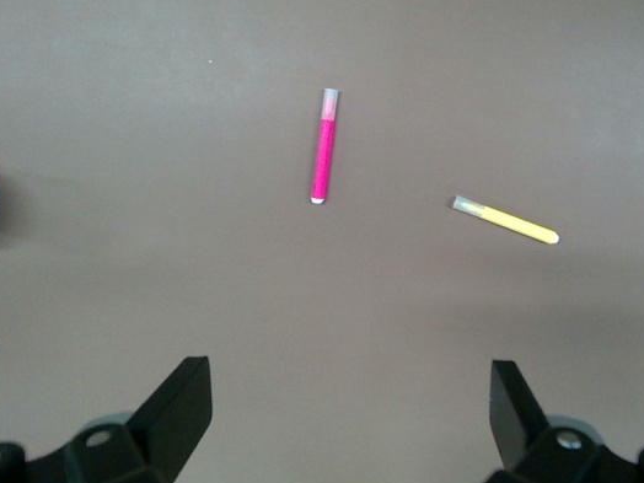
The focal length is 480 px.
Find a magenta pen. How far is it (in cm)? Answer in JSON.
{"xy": [331, 95], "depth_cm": 54.5}
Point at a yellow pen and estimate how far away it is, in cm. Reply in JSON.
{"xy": [465, 205], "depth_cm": 56.5}
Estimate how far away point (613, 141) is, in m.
0.561
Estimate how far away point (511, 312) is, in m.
0.585
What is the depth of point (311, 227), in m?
0.571
